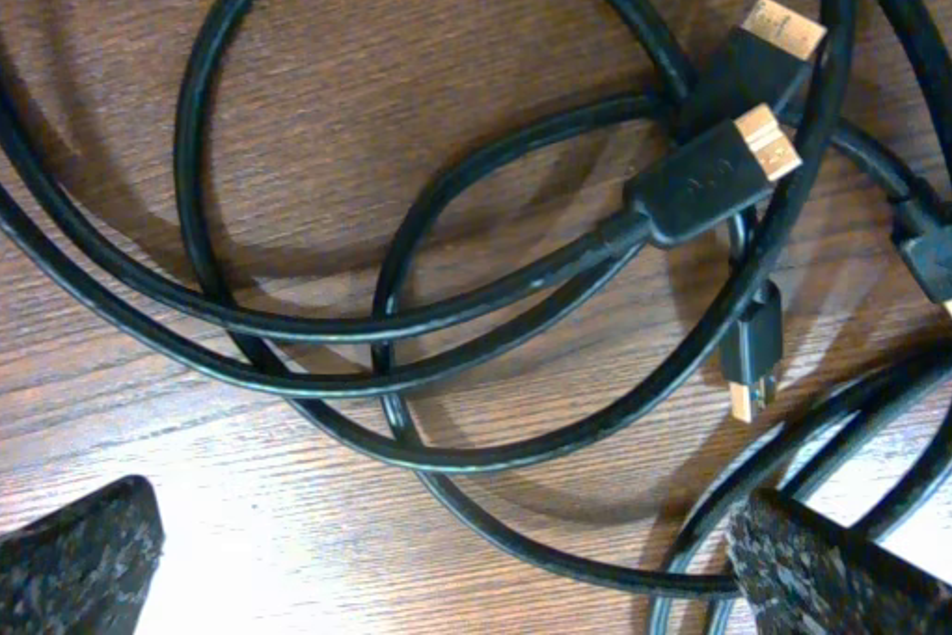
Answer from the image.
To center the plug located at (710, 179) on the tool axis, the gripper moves 4.3 centimeters right and 4.5 centimeters up.
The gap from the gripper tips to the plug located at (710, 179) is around 7.0 centimeters.
